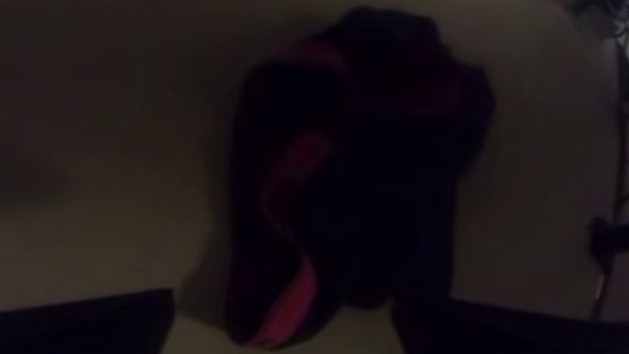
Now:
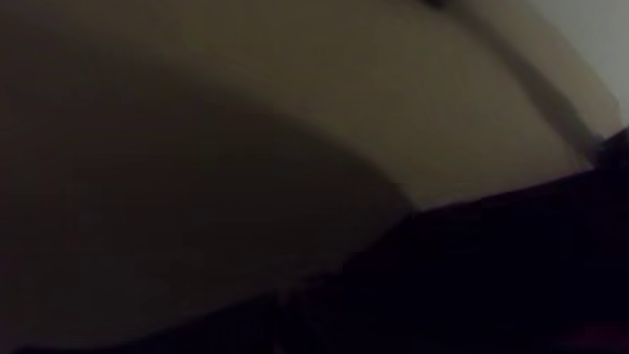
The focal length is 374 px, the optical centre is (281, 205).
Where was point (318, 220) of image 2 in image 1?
[322, 1]
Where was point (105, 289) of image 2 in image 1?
[190, 35]
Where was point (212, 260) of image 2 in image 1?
[256, 18]
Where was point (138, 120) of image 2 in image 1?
out of view
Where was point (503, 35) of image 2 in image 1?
out of view
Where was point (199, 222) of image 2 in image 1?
[248, 2]
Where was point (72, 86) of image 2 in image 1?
out of view
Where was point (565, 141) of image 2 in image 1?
out of view
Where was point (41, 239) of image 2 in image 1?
[148, 18]
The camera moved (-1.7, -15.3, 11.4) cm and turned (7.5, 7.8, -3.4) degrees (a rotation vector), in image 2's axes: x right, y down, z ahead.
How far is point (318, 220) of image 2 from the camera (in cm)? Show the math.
Match in image 1: (322, 1)
Lens distortion: too large to triangulate
Depth by eye ≈ 21.8 cm
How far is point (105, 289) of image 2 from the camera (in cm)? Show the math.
Match in image 1: (190, 35)
Lens distortion: too large to triangulate
Depth by eye ≈ 17.4 cm
